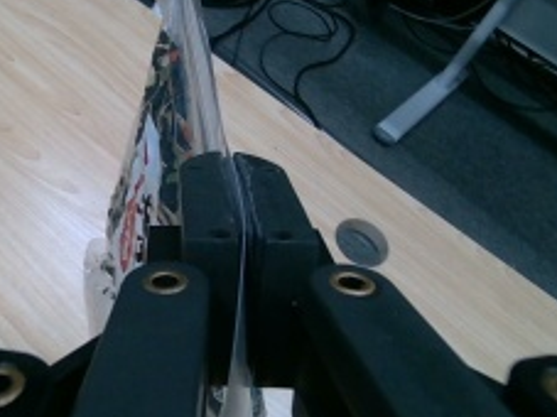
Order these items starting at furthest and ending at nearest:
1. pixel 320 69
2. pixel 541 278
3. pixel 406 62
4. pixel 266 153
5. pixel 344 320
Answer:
pixel 406 62
pixel 320 69
pixel 541 278
pixel 266 153
pixel 344 320

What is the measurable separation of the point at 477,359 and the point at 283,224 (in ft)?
1.412

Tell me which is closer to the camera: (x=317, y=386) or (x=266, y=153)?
(x=317, y=386)

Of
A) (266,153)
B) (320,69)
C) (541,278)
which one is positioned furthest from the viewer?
(320,69)

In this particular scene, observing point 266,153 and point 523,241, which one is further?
point 523,241

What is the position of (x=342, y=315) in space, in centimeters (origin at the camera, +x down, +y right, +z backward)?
(1.3, 0.8, -7.0)

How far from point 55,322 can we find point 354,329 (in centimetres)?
35.2

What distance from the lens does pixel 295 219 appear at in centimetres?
8.8

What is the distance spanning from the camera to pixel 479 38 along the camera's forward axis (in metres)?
1.551

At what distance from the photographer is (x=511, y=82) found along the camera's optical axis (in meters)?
1.838

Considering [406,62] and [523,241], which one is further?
[406,62]

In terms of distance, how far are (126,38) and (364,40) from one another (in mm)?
1310

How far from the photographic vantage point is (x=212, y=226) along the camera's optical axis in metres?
0.084

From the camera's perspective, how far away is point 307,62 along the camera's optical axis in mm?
1599

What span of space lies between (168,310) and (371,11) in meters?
1.771

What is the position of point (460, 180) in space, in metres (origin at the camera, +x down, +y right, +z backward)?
(-0.077, 0.466, -1.507)

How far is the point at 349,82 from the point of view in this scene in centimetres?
160.2

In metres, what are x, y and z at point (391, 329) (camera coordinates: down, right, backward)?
(0.014, 0.013, -0.068)

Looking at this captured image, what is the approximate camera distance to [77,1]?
56.2 cm

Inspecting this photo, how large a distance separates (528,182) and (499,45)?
1.913 ft

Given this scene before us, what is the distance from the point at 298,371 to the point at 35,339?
0.331 m

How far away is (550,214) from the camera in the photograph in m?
1.533

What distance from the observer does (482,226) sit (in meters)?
1.435
